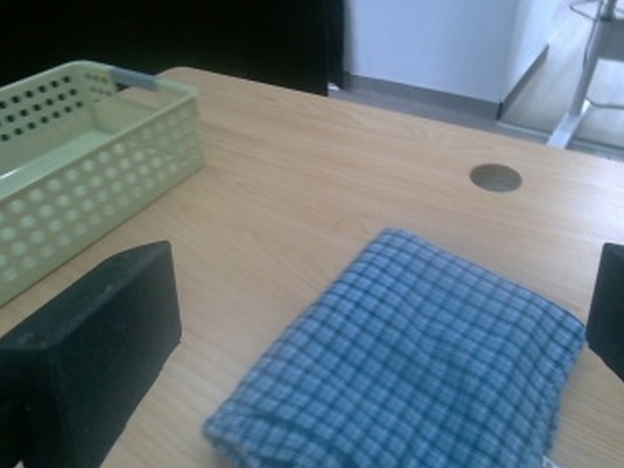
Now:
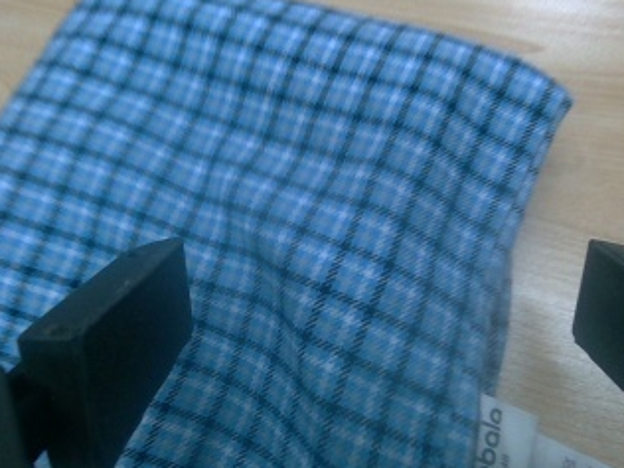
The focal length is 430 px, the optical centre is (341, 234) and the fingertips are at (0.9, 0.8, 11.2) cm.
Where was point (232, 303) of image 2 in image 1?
[434, 380]
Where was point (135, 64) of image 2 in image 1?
[403, 271]
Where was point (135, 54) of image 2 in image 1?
[404, 267]
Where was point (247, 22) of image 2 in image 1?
[454, 268]
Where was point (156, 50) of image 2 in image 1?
[413, 269]
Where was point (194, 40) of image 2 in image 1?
[430, 269]
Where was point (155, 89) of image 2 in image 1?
[410, 284]
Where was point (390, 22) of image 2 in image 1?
[512, 282]
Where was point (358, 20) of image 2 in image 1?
[499, 278]
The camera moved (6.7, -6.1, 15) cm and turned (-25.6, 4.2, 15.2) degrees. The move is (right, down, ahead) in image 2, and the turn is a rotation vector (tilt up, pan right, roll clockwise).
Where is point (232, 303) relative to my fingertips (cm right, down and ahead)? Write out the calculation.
Same point in image 1: (434, 380)
Lens distortion: small
With the camera's turn undone = (434, 380) rotated by (25.6, -4.2, -15.2) degrees = (407, 160)
Parallax in x = 407 − 232 = 175 px
Pixels from centre = 407 − 341 = 66 px
Depth = (focal length × move right − pixels from centre × move ahead) ÷ parallax = (430 × 6.7 − 66 × 15) ÷ 175 = (2881 − 990) ÷ 175 = 1891 ÷ 175 = 10.8 cm
Right of the camera = (x − centre x) × depth ÷ focal length = (232 − 341) × 10.8 ÷ 430 = -2.7 cm
Down from the camera = (y − centre y) × depth ÷ focal length = (303 − 234) × 10.8 ÷ 430 = 1.7 cm
From the fingertips = (right, down, depth) − fingertips = (-2.7, 1.7, 10.8) − (0.9, 0.8, 11.2) = (-3.6, 0.9, -0.4) cm
Would the fingertips close on that exact spot? maybe
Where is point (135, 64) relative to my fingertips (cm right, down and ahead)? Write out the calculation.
Same point in image 1: (403, 271)
Lens distortion: small
With the camera's turn undone = (403, 271) rotated by (25.6, -4.2, -15.2) degrees = (355, 59)
Parallax in x = 355 − 135 = 220 px
Pixels from centre = 355 − 341 = 14 px
Depth = (focal length × move right − pixels from centre × move ahead) ÷ parallax = (430 × 6.7 − 14 × 15) ÷ 220 = (2881 − 210) ÷ 220 = 2671 ÷ 220 = 12.1 cm
Right of the camera = (x − centre x) × depth ÷ focal length = (135 − 341) × 12.1 ÷ 430 = -5.8 cm
Down from the camera = (y − centre y) × depth ÷ focal length = (64 − 234) × 12.1 ÷ 430 = -4.8 cm
From the fingertips = (right, down, depth) − fingertips = (-5.8, -4.8, 12.1) − (0.9, 0.8, 11.2) = (-6.7, -5.6, 0.9) cm
Would the fingertips close on that exact spot? no
